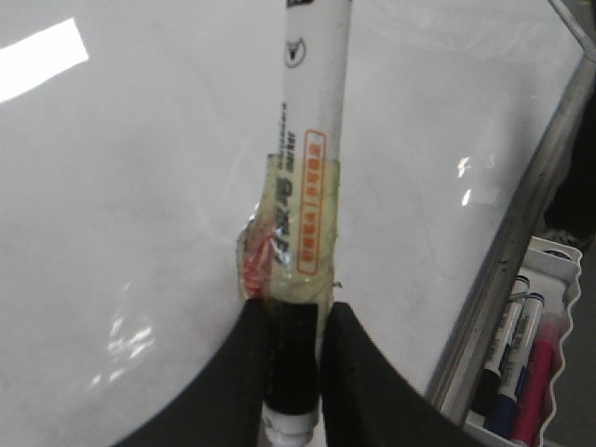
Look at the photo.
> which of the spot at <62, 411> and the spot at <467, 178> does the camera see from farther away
The farther one is the spot at <467, 178>.
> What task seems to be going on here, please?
Picking up or placing a marker
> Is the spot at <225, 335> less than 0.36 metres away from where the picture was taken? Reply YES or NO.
YES
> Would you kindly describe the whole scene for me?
A white marker with a black end and an orange label is held upright in the foreground, in front of a glossy pale surface with bright reflections. At the lower right, a white container holds several pen-like items with black, dark blue and red or pink colouring. A grey edge runs diagonally between the pale surface and the container.
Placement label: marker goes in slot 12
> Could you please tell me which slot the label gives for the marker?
Slot 12
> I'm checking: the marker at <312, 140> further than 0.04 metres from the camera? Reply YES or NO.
YES
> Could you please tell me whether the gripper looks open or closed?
Closed around an object
